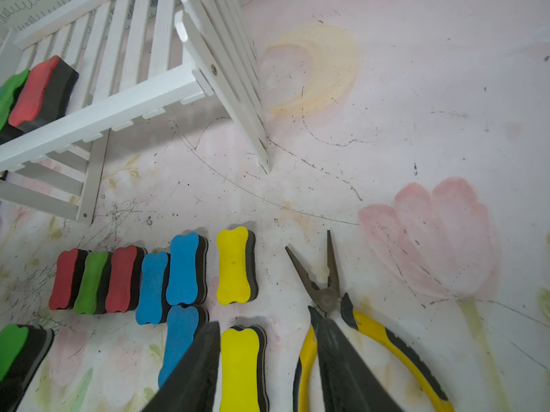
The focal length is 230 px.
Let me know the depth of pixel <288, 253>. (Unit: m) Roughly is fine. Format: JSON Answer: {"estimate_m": 0.24}
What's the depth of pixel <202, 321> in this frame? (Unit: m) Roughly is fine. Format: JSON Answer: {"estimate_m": 0.23}
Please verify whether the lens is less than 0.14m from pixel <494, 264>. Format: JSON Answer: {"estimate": false}
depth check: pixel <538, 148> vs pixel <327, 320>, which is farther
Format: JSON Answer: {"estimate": "pixel <538, 148>"}
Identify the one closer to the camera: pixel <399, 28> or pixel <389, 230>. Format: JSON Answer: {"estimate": "pixel <389, 230>"}
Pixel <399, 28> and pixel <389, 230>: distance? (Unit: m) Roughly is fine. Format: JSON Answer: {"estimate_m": 0.24}
